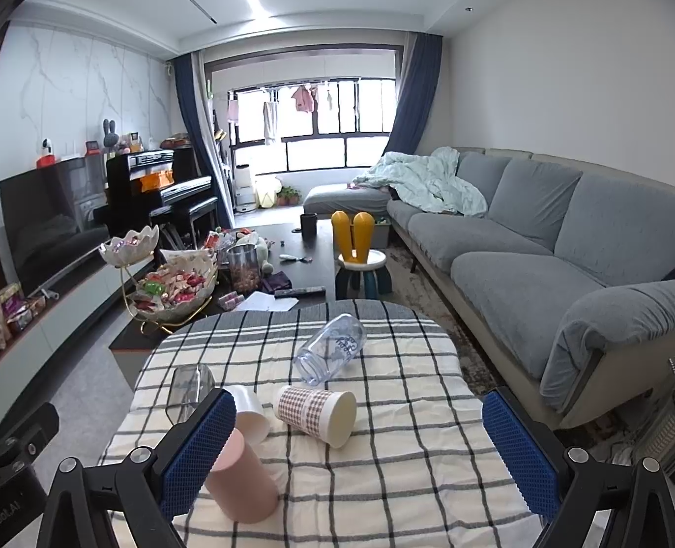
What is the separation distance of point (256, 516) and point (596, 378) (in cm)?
66.9

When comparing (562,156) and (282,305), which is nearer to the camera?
(282,305)

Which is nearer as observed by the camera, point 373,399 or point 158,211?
point 373,399

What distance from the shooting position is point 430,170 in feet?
7.95

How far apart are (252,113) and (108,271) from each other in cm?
330.9

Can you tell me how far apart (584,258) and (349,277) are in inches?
46.01

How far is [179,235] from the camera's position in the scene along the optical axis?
8.355 ft

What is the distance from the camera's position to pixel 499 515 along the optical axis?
0.21 m

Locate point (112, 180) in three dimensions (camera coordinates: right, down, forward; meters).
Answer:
(-1.862, -0.820, 1.907)

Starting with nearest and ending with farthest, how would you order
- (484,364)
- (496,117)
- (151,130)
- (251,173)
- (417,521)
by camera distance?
(417,521), (484,364), (496,117), (151,130), (251,173)

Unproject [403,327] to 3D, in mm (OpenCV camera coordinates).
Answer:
(126, 101, 567)

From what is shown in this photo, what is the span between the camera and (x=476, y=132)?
2534mm

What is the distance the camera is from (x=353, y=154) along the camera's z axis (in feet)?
15.24

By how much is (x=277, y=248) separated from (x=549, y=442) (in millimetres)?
1346

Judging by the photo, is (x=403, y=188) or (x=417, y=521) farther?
(x=403, y=188)

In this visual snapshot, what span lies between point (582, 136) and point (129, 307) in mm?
2235

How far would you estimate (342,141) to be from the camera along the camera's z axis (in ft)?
14.93

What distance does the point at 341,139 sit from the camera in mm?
4537

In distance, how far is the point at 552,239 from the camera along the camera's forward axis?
4.181ft

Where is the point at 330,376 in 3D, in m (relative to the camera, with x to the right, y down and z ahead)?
(-0.011, 0.153, 0.435)

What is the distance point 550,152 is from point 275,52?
9.981 feet

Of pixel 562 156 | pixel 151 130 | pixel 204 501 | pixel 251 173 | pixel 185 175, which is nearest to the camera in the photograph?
pixel 204 501

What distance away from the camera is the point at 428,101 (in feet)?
9.68
